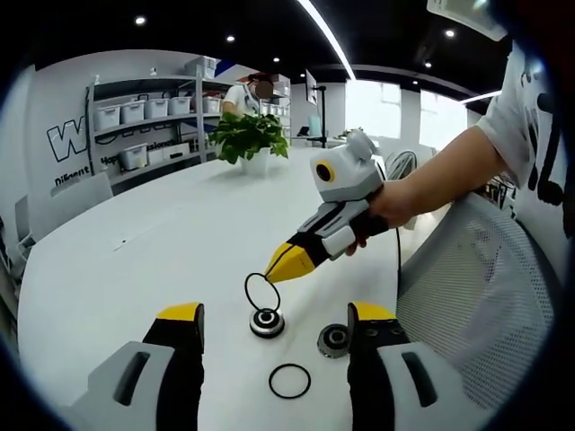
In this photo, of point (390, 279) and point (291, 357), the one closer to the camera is point (291, 357).
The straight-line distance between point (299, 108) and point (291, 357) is 5.82 meters.
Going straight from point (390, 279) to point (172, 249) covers 0.42 meters.
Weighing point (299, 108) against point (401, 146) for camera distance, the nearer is point (401, 146).
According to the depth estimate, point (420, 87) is 3.19 meters from the camera.
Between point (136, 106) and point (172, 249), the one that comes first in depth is point (172, 249).
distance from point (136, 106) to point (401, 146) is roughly 5.64 meters
